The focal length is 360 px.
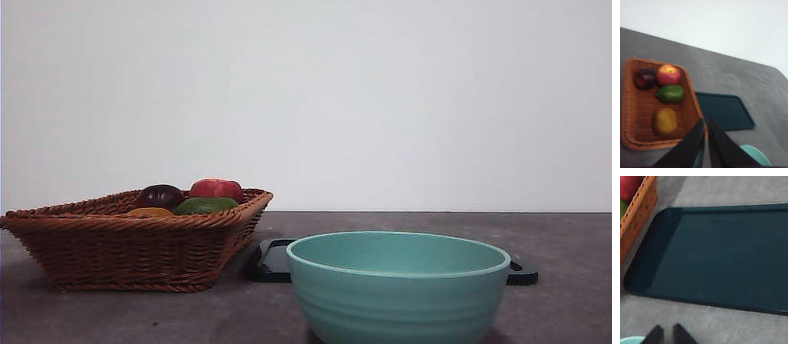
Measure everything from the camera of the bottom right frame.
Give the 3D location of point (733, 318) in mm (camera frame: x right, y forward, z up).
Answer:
(33, 420, -66)

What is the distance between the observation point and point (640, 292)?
48.5cm

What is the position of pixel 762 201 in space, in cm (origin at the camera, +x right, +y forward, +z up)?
(8.3, 52.0, 8.3)

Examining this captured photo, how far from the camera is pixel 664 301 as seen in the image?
46.7 cm

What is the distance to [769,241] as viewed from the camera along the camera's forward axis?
46.6 centimetres

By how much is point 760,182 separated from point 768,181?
12mm

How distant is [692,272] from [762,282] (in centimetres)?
9.5

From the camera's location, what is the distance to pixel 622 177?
0.56m

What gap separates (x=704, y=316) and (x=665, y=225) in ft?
0.59

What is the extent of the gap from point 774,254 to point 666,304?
149mm

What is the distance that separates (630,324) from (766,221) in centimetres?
22.4

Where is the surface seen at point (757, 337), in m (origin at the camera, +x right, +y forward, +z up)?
(0.056, 0.396, -0.082)

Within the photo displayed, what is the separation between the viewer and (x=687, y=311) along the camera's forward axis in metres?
0.45

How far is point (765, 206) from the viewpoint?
503mm

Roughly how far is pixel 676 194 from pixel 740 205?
0.404 ft

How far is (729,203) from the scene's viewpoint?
541 mm

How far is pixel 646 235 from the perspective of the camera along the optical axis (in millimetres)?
553

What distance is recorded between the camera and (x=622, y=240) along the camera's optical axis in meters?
0.51
